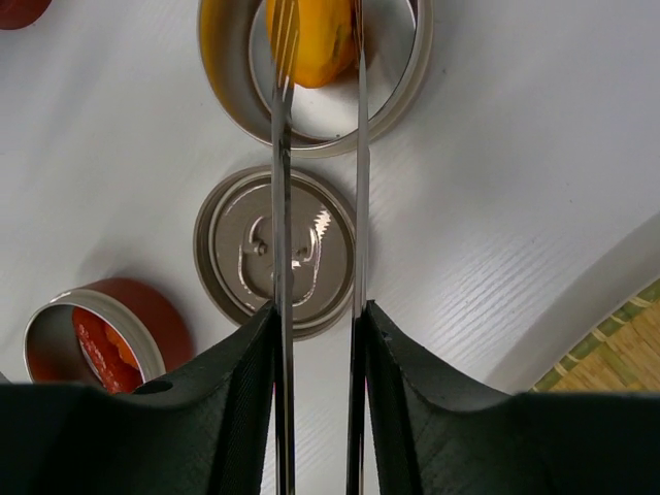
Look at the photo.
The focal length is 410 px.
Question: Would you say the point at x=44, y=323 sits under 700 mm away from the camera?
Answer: Yes

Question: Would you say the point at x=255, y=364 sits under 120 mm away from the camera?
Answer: Yes

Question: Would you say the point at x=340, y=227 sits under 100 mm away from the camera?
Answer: No

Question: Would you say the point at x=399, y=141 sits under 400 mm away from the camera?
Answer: Yes

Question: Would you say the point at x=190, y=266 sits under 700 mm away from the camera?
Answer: Yes

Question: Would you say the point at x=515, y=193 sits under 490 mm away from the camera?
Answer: Yes

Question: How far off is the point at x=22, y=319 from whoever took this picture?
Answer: Depth: 369 mm.

